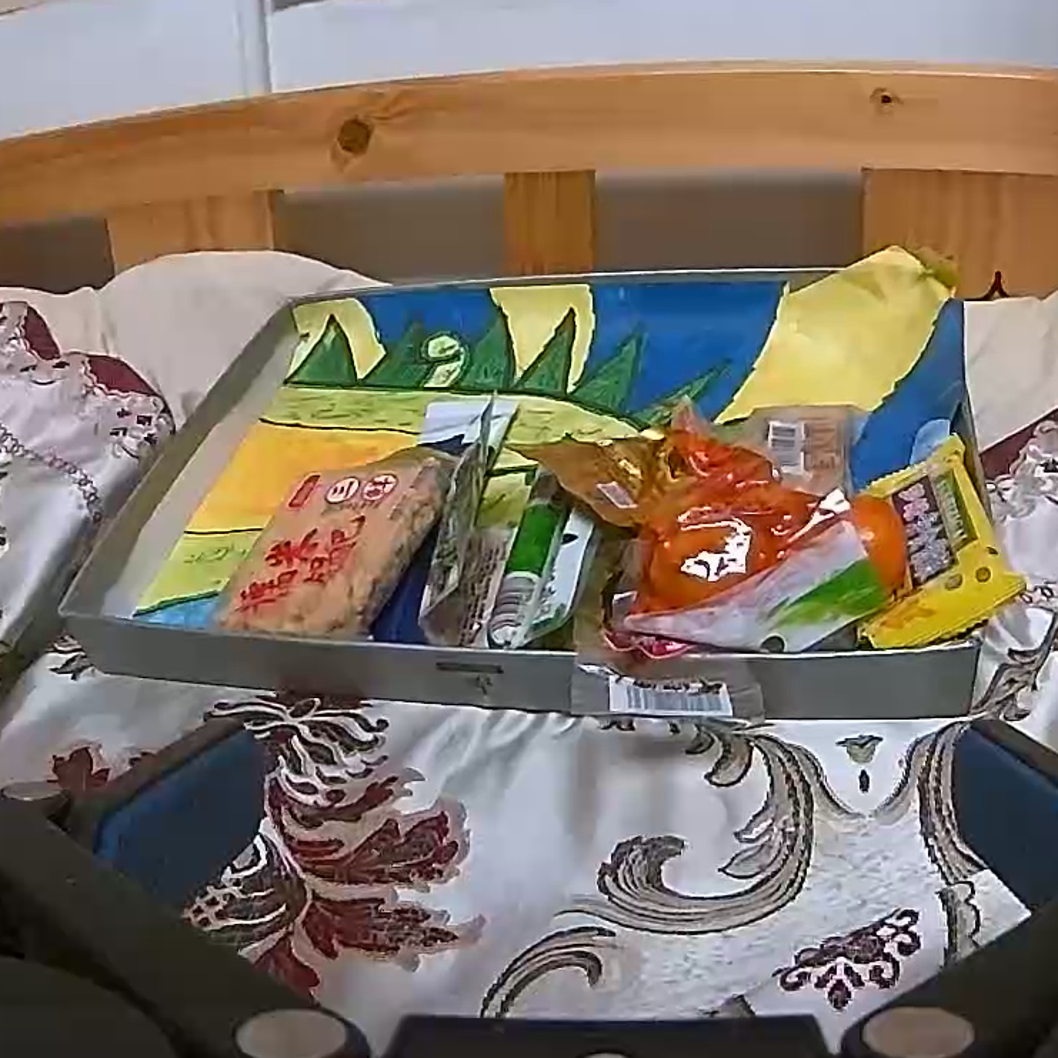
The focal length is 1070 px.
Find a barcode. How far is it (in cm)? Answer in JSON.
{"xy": [631, 696], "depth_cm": 29.4}
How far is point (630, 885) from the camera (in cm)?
28.5
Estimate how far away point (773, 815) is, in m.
0.297
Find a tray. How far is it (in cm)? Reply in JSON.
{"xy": [908, 683], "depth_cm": 31.9}
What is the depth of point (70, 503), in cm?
44.3
